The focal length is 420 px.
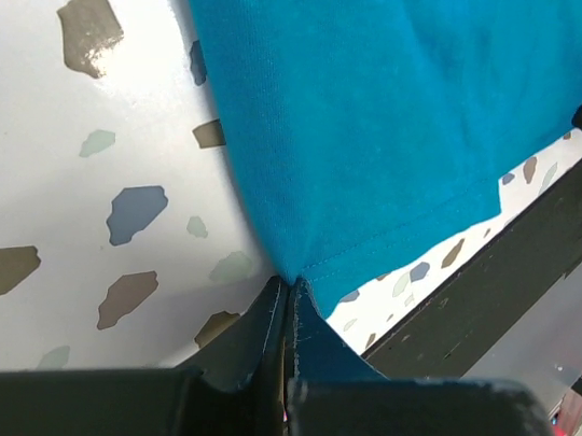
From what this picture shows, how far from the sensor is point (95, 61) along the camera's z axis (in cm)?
8.9

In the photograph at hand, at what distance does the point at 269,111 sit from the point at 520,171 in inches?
6.64

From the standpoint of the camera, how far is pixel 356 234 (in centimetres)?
15.9

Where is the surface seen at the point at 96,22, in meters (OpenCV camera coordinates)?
(-0.039, -0.040, 0.086)

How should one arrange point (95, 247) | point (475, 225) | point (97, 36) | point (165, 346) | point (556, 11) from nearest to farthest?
1. point (97, 36)
2. point (95, 247)
3. point (165, 346)
4. point (556, 11)
5. point (475, 225)

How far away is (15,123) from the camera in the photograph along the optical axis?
0.087 m

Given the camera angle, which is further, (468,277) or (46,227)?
(468,277)

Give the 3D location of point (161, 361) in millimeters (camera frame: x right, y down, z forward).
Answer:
(-42, 46, 138)

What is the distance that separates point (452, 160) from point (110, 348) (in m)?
0.141

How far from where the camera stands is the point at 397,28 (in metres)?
0.125

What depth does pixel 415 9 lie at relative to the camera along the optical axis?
0.127 m

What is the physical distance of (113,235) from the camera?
10.9 centimetres

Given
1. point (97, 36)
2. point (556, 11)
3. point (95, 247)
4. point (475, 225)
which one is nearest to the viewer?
point (97, 36)

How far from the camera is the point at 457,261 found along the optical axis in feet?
0.742

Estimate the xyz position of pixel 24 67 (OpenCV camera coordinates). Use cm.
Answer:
(-5.2, -2.9, 8.3)

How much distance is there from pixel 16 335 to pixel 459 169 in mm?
164

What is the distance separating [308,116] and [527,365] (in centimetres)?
39.7

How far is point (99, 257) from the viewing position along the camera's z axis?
11.0 cm

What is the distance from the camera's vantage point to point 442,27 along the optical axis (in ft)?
0.445

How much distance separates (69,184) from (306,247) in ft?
0.246

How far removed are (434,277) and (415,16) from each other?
0.136 metres

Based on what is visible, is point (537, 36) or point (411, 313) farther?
point (411, 313)
